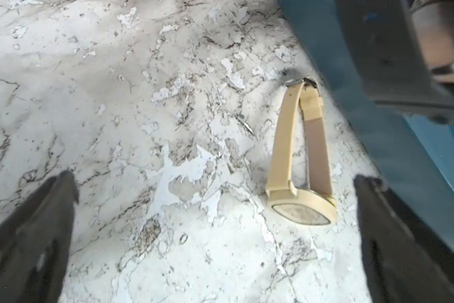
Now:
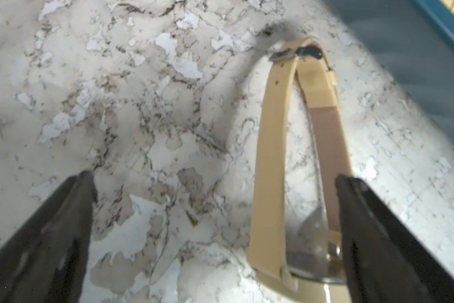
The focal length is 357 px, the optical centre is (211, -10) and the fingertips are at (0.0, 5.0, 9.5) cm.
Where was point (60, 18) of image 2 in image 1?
[170, 35]
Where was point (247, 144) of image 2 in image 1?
[267, 134]
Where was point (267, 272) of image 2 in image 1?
[281, 188]
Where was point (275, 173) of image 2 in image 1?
[285, 153]
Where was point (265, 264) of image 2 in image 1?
[280, 185]
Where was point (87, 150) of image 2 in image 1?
[176, 112]
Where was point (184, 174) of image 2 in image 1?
[228, 141]
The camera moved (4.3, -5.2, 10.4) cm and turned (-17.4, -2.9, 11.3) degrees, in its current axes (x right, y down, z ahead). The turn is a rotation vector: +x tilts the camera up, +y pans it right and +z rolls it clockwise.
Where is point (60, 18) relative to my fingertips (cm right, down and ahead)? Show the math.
Same point in image 1: (170, 35)
Lens distortion: small
With the camera's turn undone = (170, 35) rotated by (17.4, 2.9, -11.3) degrees = (187, -68)
Disparity in x = 187 - 60 = 127 px
Pixels from centre = 187 - 211 = -24 px
Depth = (focal length × move right - pixels from centre × move ahead) / disparity = (357 × 4.3 - (-24) × 10.4) / 127 = (1535.1 - (-249.6)) / 127 = 1784.7 / 127 = 14.1 cm
Right of the camera = (x - centre x) × depth / focal length = (60 - 211) × 14.1 / 357 = -6.0 cm
Down from the camera = (y - centre y) × depth / focal length = (18 - (-10)) × 14.1 / 357 = 1.1 cm
From the fingertips = (right, down, depth) - fingertips = (-6.0, 1.1, 14.1) - (0.0, 5.0, 9.5) = (-6.0, -3.9, 4.6) cm
If I closed now, would that point be between the fingertips? no
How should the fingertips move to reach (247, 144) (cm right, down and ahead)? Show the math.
Same point in image 1: (267, 134)
Lens distortion: small
With the camera's turn undone = (267, 134) rotated by (17.4, 2.9, -11.3) degrees = (297, 6)
Disparity in y = 6 - 144 = -138 px
Pixels from centre = 6 - (-10) = 16 px
Depth = (focal length × move down - pixels from centre × move ahead) / disparity = (357 × (-5.2) - 16 × 10.4) / (-138) = (-1856.4 - 166.4) / (-138) = -2022.8 / (-138) = 14.7 cm
Right of the camera ≈ 1.5 cm
Down from the camera ≈ 5.9 cm
From the fingertips = (right, down, depth) - fingertips = (1.5, 5.9, 14.7) - (0.0, 5.0, 9.5) = (1.5, 0.9, 5.2) cm
If I closed now, would that point be between the fingertips? no
